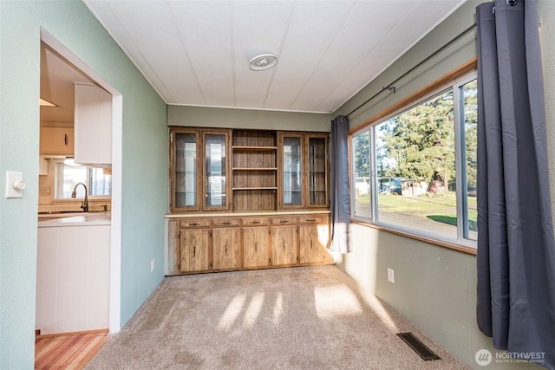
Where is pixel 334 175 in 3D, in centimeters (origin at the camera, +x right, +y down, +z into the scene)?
(80, -13, 337)

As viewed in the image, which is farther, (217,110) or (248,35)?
(217,110)

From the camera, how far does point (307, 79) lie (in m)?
2.60

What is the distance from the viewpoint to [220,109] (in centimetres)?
347

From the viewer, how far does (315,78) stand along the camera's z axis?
258 cm

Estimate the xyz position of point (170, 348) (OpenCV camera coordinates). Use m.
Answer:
(-0.79, 1.21, 1.76)

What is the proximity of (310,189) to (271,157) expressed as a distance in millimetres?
821

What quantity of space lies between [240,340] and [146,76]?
267 cm

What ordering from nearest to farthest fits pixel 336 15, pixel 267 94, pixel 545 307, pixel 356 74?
pixel 545 307 → pixel 336 15 → pixel 356 74 → pixel 267 94

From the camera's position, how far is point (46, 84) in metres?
2.39

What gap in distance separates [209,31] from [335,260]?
10.5 feet

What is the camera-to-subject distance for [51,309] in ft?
6.23

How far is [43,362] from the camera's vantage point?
1626 millimetres

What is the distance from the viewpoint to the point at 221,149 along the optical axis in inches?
141

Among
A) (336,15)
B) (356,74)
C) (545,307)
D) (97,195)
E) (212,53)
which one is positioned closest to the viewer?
(545,307)

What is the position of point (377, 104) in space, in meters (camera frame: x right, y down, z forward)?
(1.06, -0.86, 2.54)

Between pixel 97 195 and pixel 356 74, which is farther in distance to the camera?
pixel 97 195

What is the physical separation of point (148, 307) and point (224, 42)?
2.55 metres

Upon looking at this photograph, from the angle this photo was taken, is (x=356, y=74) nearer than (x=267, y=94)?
Yes

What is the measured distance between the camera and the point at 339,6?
1555 millimetres

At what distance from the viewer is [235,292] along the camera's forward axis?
2.69 metres

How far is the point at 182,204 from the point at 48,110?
7.11 feet

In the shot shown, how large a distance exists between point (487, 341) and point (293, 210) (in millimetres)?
2506
